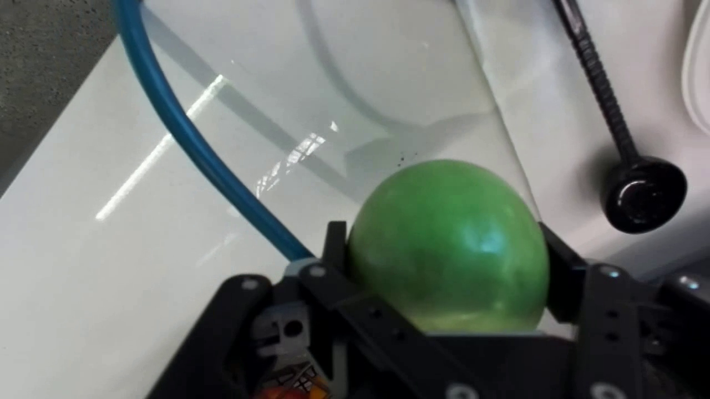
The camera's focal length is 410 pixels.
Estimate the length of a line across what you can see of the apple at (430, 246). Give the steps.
Physical size ≈ 6.4 cm
Edge pixels: (349, 246), (545, 246)
Size in the image = 545 - 349 = 196 px
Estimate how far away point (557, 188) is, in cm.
22.3
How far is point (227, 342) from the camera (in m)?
0.090
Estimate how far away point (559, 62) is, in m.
0.175
